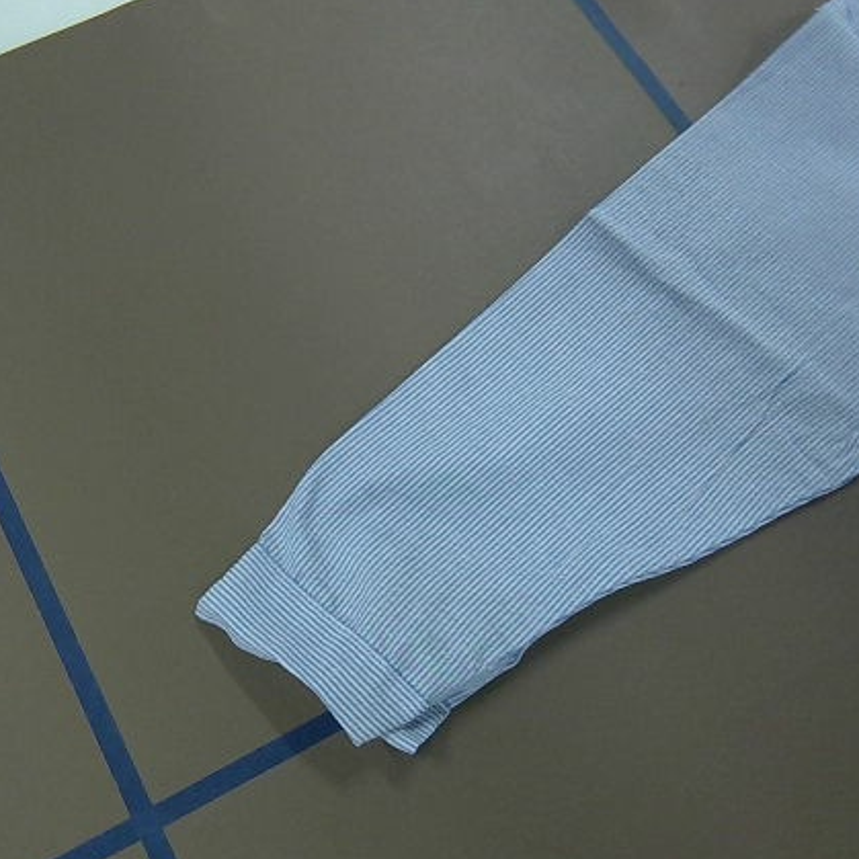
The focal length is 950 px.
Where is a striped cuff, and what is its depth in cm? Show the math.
Position in the image: (253, 603)
Opposite edges: (225, 577), (417, 746)
Apparent size = √((417 − 225)² + (746 − 577)²) = 256 px
True size ≈ 11.1 cm
Depth = focal length × true size / apparent size = 950 × 11.1 / 256 = 41.2 cm
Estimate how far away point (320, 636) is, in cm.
41.2
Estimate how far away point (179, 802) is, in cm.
40.2
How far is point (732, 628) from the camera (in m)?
0.426
